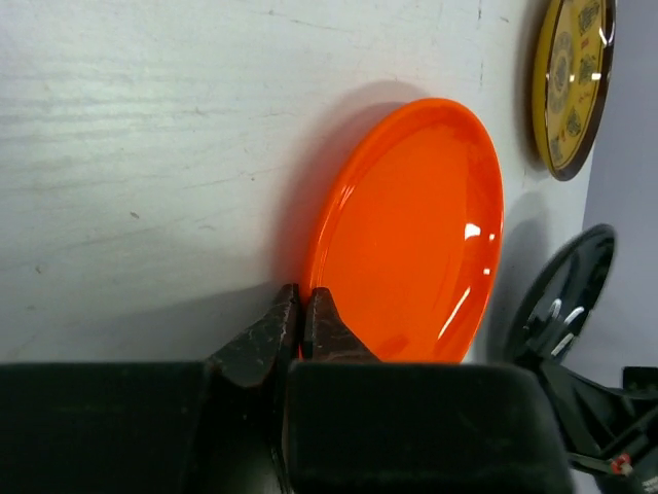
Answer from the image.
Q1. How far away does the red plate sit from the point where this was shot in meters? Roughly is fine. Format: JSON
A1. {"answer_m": 0.19}

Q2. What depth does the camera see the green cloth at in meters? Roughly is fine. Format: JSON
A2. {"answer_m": null}

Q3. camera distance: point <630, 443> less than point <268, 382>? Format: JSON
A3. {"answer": false}

